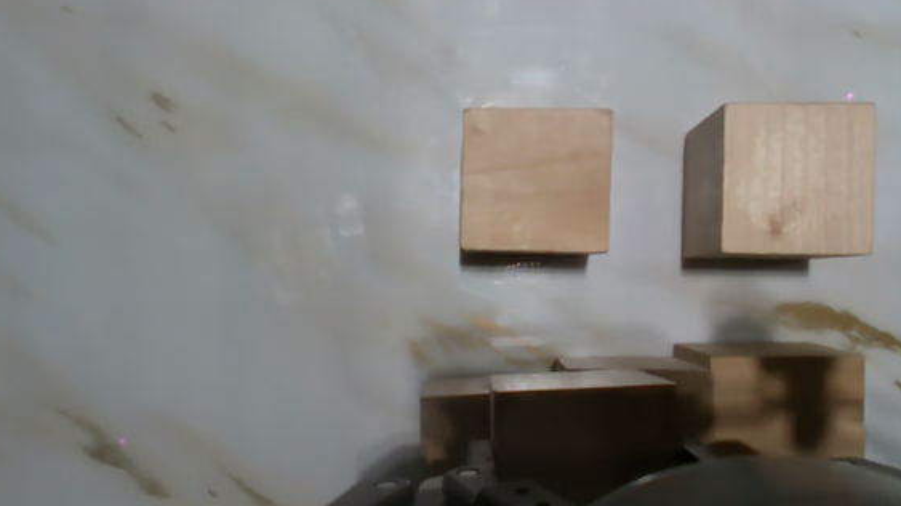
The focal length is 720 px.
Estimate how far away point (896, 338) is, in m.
0.284
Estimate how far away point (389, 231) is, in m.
0.292
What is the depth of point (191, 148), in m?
0.295
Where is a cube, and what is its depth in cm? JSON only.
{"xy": [780, 156], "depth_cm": 23.8}
